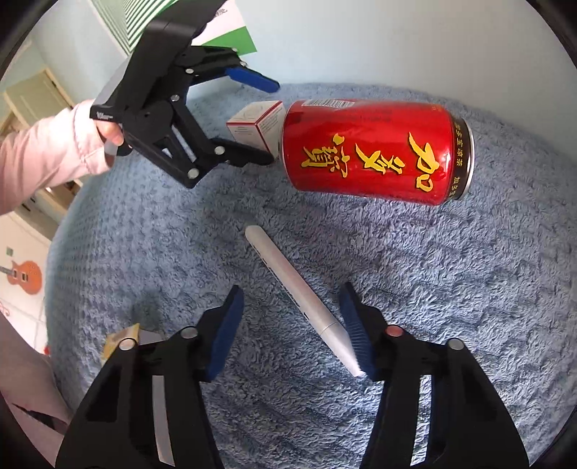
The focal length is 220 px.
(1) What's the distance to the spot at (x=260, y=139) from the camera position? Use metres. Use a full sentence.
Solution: The spot at (x=260, y=139) sits 0.173 metres from the camera.
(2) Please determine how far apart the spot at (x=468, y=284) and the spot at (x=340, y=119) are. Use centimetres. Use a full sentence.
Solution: The straight-line distance between the spot at (x=468, y=284) and the spot at (x=340, y=119) is 11.8 centimetres.
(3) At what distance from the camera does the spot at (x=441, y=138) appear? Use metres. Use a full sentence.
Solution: From where the picture was taken, the spot at (x=441, y=138) is about 0.082 metres away.
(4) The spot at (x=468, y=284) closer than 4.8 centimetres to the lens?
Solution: Nope
